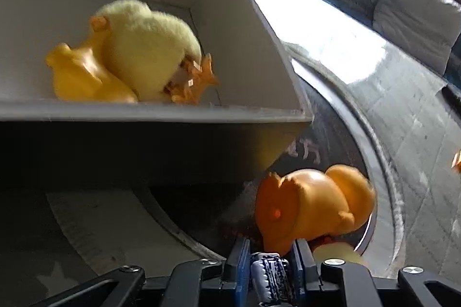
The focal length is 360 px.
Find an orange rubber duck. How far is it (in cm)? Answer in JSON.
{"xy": [311, 202], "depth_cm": 19.7}
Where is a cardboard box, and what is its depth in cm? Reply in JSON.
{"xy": [95, 111], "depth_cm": 12.3}
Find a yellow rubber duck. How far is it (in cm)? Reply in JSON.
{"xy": [85, 74], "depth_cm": 16.4}
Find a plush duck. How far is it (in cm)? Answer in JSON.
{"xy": [153, 49], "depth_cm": 18.7}
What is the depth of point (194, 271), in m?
0.096
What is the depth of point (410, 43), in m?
1.896
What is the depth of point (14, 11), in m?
0.194
